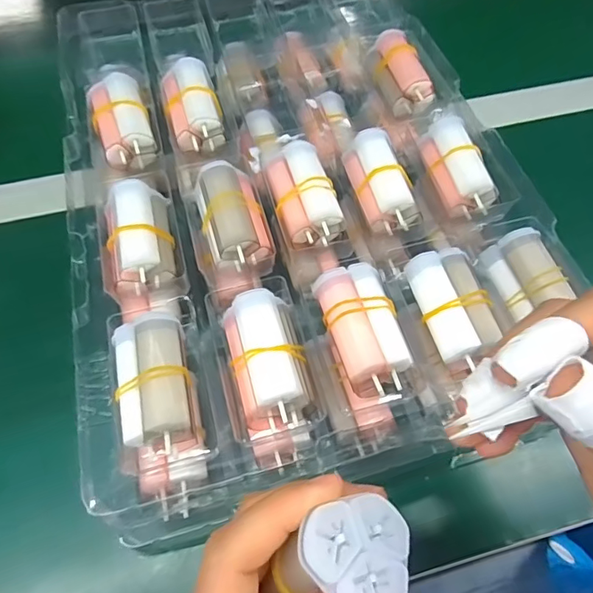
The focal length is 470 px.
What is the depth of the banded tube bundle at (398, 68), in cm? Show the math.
Opposite edges: (380, 34), (419, 112)
Real size ≈ 6.4 cm
Apparent size = sqrt((419 - 380)^2 + (112 - 34)^2) = 87 px
Distance from the camera = focal length * real size / apparent size = 470 * 6.4 / 87 = 34.6 cm
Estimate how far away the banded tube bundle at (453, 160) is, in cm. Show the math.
Opposite edges: (439, 115), (485, 214)
Real size ≈ 7.0 cm
Apparent size = sqrt((485 - 439)^2 + (214 - 115)^2) = 109 px
Distance from the camera = focal length * real size / apparent size = 470 * 7.0 / 109 = 30.2 cm
